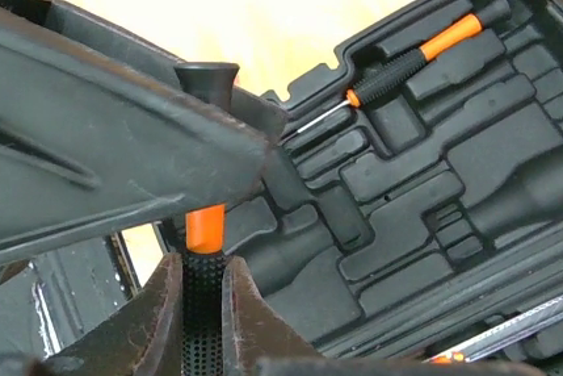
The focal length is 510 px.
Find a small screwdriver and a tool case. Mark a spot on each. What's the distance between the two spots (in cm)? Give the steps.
Small screwdriver: pixel (394, 74), depth ≈ 28.2 cm
Tool case: pixel (452, 204), depth ≈ 27.5 cm
Difference in the image plane ≈ 7.8 cm
Depth difference = 28.2 - 27.5 = 0.7 cm
Straight-line distance = sqrt(difference in the image plane^2 + depth difference^2) = sqrt(7.8^2 + 0.7^2) = 7.8 cm
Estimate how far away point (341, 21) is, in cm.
32.2
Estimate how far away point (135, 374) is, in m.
0.07
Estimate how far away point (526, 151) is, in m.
0.27
